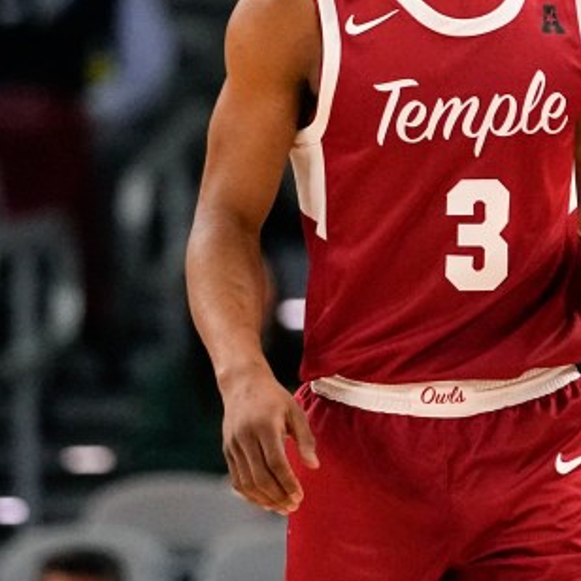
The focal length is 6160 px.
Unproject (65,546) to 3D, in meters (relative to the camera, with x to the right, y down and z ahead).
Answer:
(-0.59, 0.67, 16.19)

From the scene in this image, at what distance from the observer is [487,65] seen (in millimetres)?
9279

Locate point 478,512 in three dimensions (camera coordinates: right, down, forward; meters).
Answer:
(0.28, 0.33, 9.29)

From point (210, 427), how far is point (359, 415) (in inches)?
351

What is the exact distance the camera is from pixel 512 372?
9.38m

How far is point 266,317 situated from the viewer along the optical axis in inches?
696

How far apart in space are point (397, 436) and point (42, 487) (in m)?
10.9

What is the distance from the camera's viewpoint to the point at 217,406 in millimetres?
18251

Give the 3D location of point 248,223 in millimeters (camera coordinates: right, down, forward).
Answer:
(-64, -102, 9336)

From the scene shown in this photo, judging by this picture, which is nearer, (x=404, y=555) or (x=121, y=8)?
(x=404, y=555)

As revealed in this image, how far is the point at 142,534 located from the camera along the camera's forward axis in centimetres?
1732

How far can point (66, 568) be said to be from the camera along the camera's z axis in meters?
15.1

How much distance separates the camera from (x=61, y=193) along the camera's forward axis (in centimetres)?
2086

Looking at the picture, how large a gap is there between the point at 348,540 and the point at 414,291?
40cm

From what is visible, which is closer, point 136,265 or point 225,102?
point 225,102

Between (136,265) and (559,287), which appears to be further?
(136,265)

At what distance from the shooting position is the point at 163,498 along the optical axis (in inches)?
694

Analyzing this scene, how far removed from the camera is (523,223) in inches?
367

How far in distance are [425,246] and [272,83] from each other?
0.34 meters

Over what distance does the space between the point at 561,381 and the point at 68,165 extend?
1138 cm

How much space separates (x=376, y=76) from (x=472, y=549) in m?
0.74
